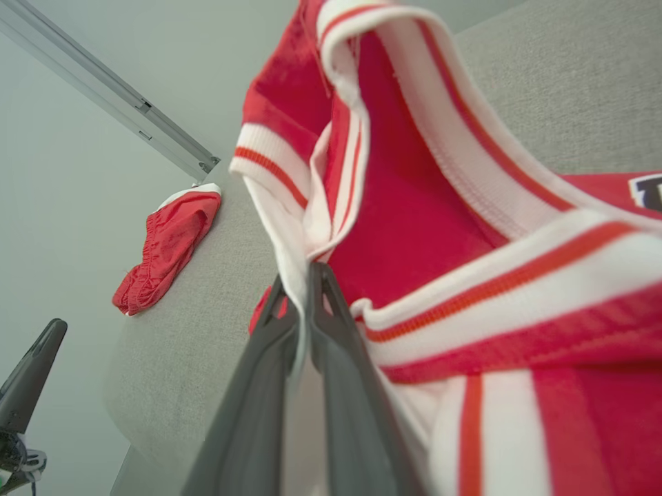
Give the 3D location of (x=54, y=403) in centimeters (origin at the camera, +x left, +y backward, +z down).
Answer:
(63.7, -70.7, 36.2)

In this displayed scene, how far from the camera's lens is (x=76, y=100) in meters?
0.798

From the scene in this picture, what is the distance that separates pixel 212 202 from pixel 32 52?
0.744 m

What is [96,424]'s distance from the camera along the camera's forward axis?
762mm

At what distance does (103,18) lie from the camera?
753 millimetres

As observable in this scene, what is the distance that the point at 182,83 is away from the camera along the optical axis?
886 mm

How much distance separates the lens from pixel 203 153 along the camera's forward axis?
1115mm

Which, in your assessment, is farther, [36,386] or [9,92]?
[9,92]

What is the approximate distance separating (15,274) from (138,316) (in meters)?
0.453

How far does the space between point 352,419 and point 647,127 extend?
0.222 metres

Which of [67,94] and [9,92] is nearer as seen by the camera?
[9,92]

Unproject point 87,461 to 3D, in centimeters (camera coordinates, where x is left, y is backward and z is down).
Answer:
(58.4, -74.4, 51.8)

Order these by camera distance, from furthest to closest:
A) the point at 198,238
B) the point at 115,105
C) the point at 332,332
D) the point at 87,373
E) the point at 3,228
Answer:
the point at 115,105, the point at 87,373, the point at 3,228, the point at 198,238, the point at 332,332

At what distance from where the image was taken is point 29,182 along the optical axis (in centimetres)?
70.8

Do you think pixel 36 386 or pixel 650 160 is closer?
pixel 650 160

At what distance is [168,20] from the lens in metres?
0.727

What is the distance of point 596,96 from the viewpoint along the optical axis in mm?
212

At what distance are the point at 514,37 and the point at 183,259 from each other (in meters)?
0.437

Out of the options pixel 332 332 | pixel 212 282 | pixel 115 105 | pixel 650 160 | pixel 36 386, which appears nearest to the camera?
pixel 332 332

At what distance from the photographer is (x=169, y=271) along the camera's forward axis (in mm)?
453

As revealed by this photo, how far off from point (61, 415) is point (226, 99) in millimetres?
890

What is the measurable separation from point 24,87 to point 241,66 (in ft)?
1.716

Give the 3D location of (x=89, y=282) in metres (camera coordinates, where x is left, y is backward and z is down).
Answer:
(0.606, -0.788, 0.088)
